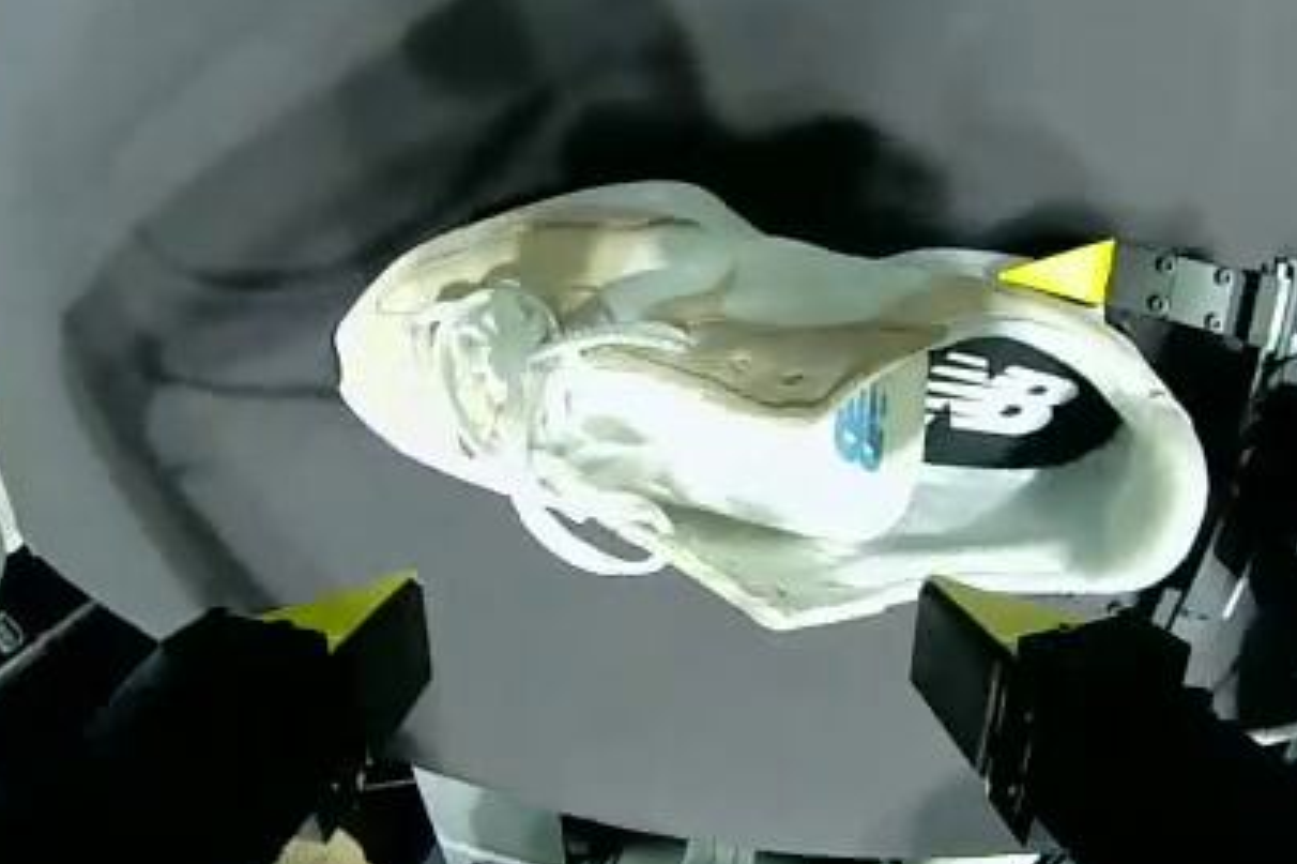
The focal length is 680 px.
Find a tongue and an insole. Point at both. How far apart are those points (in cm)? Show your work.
Tongue: at (829, 476), depth ≈ 18.1 cm
Insole: at (1006, 409), depth ≈ 20.3 cm
Gap across the image ≈ 6.5 cm
Depth gap = 20.3 - 18.1 = 2.2 cm
Straight-line distance = √(gap across the image² + depth gap²) = √(6.5² + 2.2²) = 6.9 cm
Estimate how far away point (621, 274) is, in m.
0.194
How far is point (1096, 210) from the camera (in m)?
0.220
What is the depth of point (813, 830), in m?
0.331
